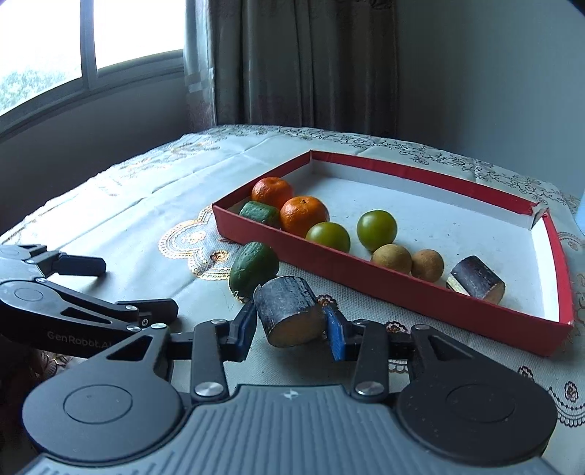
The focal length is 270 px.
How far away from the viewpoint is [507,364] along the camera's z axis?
0.125 meters

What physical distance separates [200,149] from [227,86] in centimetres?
34.9

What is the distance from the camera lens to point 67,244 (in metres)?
0.268

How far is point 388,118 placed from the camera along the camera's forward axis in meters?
1.156

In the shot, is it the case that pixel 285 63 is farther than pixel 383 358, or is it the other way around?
pixel 285 63

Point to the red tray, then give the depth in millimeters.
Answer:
(402, 292), 166 millimeters

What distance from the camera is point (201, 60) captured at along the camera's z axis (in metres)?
0.693

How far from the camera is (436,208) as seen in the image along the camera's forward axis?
0.916 ft

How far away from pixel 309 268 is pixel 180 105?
0.903 m

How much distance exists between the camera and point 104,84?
0.659 m

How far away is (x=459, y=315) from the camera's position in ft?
0.486

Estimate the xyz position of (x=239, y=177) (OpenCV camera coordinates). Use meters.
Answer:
(-0.073, -0.096, 0.386)

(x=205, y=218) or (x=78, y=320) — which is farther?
(x=205, y=218)

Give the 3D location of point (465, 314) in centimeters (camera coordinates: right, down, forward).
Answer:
(11.2, 4.6, 14.5)

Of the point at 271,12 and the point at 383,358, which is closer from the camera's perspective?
the point at 383,358

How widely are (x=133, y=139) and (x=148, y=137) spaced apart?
0.058 metres

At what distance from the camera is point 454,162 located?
0.436 m

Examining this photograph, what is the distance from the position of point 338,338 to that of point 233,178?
331mm
